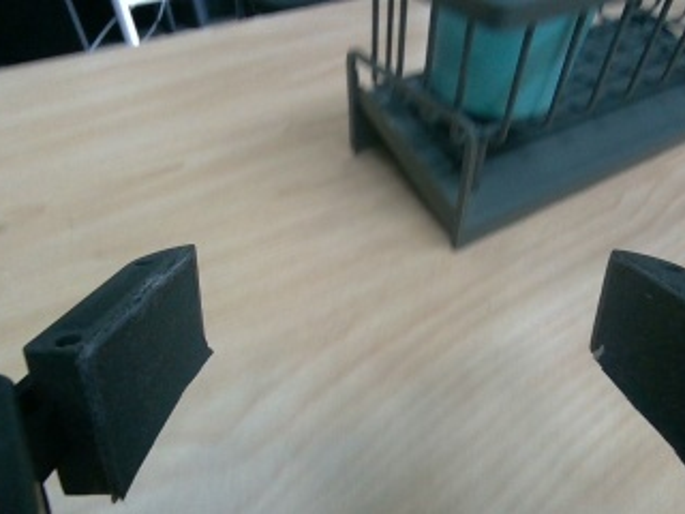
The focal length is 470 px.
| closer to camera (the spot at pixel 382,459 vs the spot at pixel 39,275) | spot at pixel 382,459 |
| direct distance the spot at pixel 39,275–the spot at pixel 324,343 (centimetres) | 13.2 |
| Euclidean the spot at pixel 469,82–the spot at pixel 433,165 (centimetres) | 3.9 |
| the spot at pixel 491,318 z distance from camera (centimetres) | 18.2 |
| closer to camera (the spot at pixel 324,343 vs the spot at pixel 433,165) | spot at pixel 324,343 |
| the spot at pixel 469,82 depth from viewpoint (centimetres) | 19.5 |
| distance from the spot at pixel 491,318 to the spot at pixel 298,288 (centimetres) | 7.9 |
